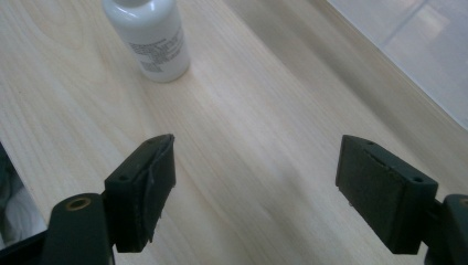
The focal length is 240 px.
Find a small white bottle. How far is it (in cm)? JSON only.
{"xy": [145, 19], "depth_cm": 9.7}
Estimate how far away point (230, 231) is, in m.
0.13
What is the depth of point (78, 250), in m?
0.05
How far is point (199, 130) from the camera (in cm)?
13.9
